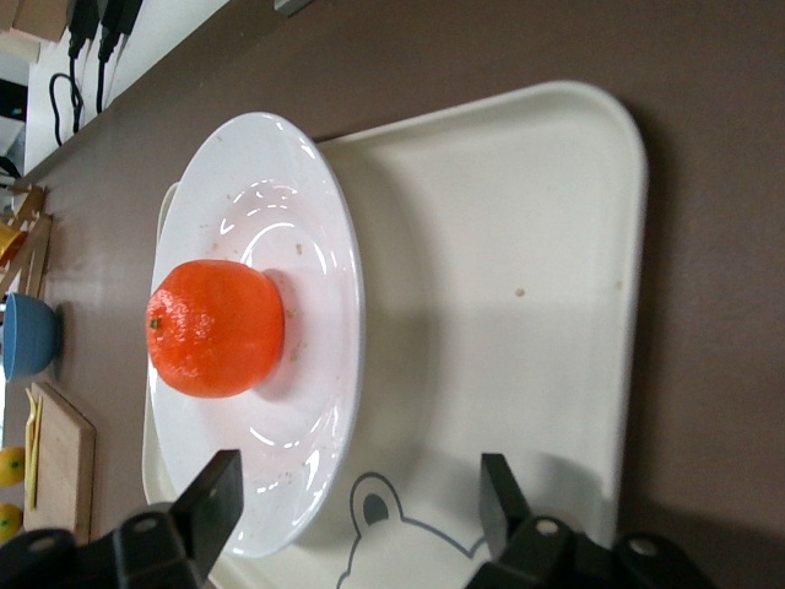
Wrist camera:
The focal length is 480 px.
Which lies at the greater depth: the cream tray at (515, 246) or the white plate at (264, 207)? the white plate
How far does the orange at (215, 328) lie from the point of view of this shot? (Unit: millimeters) approx. 226 mm
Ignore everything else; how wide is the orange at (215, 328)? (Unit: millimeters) approx. 68 mm
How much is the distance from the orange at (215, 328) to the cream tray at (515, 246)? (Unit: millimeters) approx. 145 mm
